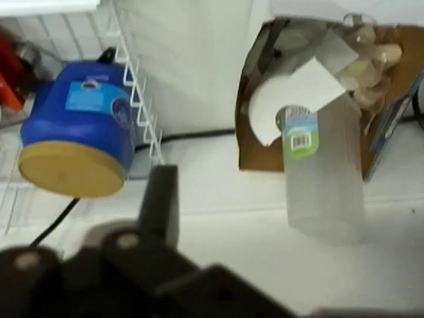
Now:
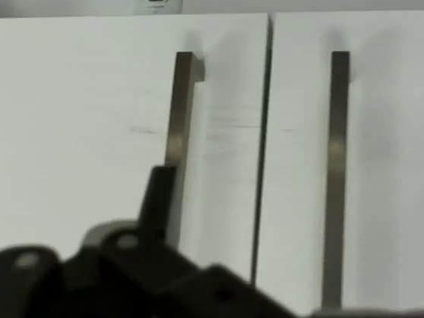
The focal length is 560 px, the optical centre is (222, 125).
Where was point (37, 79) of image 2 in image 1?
out of view
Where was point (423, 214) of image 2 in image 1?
out of view
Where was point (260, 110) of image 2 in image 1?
out of view
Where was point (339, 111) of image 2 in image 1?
out of view
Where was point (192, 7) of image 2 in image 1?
hidden
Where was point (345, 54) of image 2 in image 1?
out of view
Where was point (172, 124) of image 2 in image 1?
out of view
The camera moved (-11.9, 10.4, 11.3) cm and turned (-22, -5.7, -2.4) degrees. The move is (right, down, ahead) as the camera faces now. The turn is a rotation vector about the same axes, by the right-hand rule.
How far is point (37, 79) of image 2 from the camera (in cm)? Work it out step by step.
Same point in image 1: out of view, so can't triangulate
Estimated depth: about 45.4 cm
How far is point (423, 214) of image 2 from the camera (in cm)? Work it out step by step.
Same point in image 1: out of view, so can't triangulate
Estimated depth: about 35.4 cm
